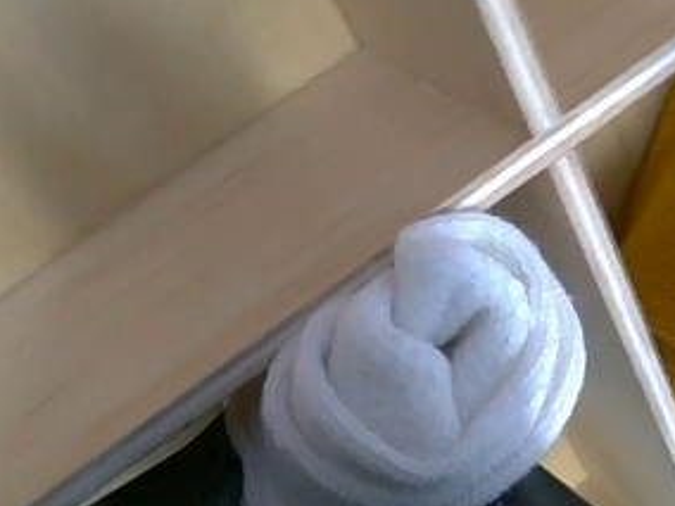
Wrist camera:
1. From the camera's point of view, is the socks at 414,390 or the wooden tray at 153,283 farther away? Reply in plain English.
When the wooden tray at 153,283 and the socks at 414,390 are compared by camera distance, the farther is the wooden tray.
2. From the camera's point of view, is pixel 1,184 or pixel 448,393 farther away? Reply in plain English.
When pixel 448,393 and pixel 1,184 are compared by camera distance, the farther is pixel 1,184.
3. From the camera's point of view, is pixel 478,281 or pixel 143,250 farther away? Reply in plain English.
When pixel 143,250 and pixel 478,281 are compared by camera distance, the farther is pixel 143,250.
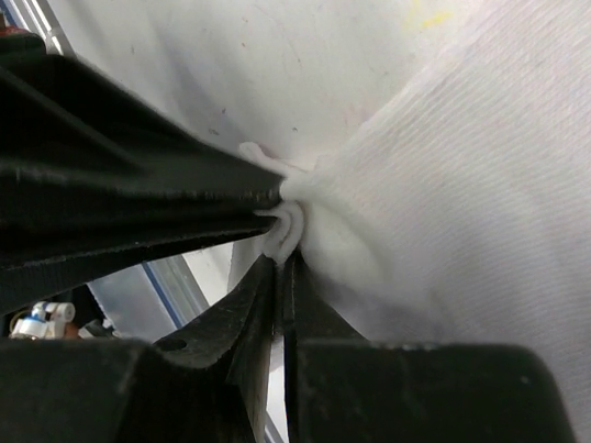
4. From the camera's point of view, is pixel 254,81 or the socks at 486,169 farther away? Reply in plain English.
When the socks at 486,169 and pixel 254,81 are compared by camera distance, the farther is pixel 254,81.
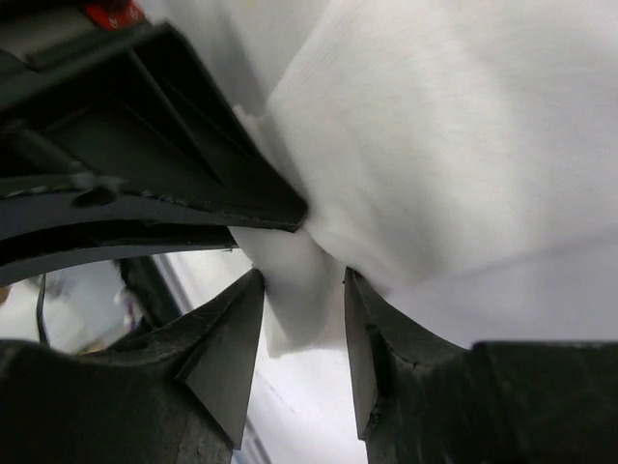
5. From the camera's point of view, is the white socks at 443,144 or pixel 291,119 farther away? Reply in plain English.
When pixel 291,119 and the white socks at 443,144 are compared by camera distance, the farther is pixel 291,119.
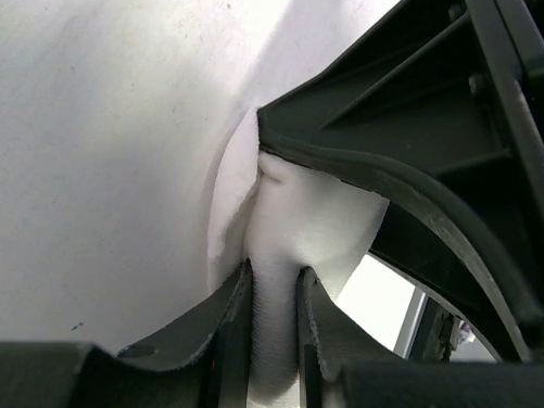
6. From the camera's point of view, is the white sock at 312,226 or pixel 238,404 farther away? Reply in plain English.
When pixel 238,404 and the white sock at 312,226 are compared by camera distance, the farther is the white sock at 312,226.
